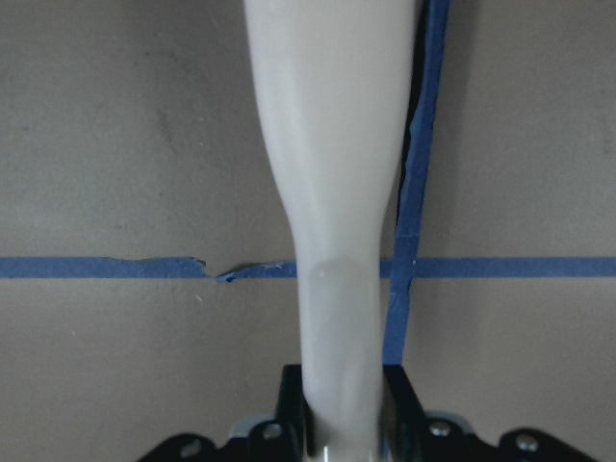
How much more depth does pixel [520, 191] have than pixel [317, 429]?
Around 43 mm.
So how far away from us is pixel [158, 352] in this picture?
Around 205 mm.
Which is the more distant of pixel [396, 357] and pixel [86, 145]?
Pixel [396, 357].
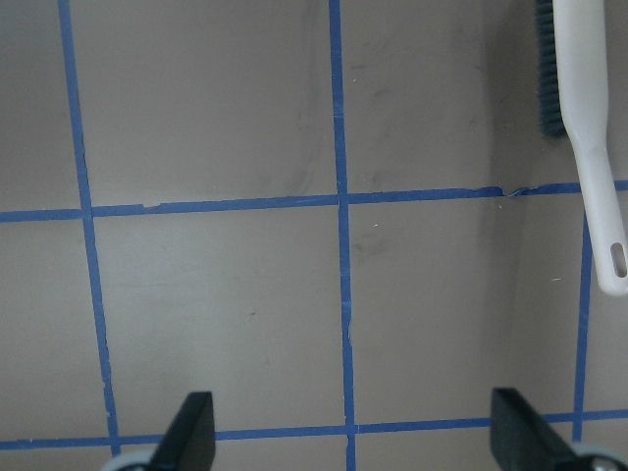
So how far away from us is pixel [206, 271] in this picture?
Around 445 mm.
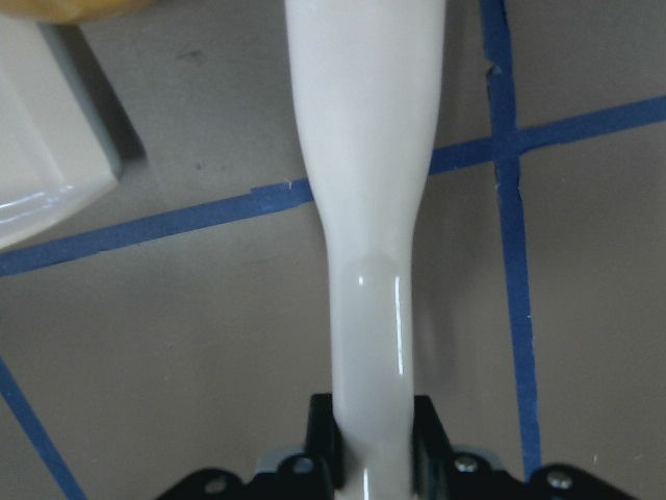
So how far away from us is pixel [507, 354] in this picture?
Around 227 mm.
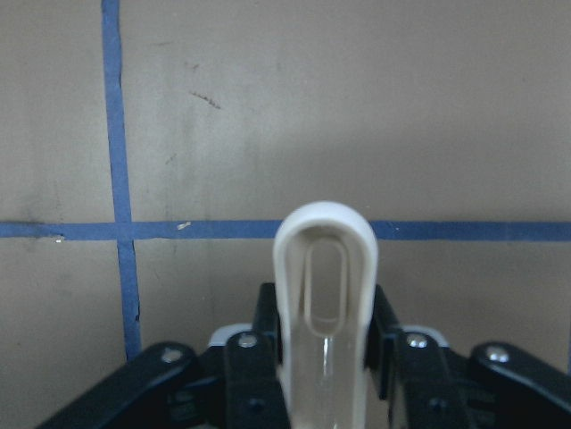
So how far away from us is pixel [280, 111] in this picture?
Around 214 mm.
